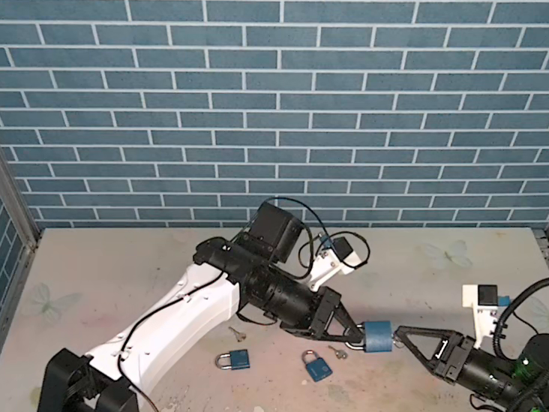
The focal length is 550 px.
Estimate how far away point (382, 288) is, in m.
1.141
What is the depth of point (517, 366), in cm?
67.8
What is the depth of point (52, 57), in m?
0.953
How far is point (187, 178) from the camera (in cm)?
116.4
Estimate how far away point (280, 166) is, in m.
1.137
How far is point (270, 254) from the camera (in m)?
0.689
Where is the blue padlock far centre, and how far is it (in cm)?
(319, 369), 100.1 cm
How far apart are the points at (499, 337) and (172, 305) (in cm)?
45.2
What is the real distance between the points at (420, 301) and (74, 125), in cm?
76.4
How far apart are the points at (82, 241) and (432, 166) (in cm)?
77.6
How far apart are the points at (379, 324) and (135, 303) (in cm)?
54.3
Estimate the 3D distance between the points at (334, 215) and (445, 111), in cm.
32.5
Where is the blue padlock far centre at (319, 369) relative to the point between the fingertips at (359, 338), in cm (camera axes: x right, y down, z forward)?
-4.0, 7.8, 21.6
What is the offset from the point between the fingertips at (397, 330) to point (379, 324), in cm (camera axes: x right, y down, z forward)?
-2.8, -0.9, -0.4
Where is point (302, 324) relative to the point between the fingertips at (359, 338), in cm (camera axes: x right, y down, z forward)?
-8.4, -2.5, -5.7
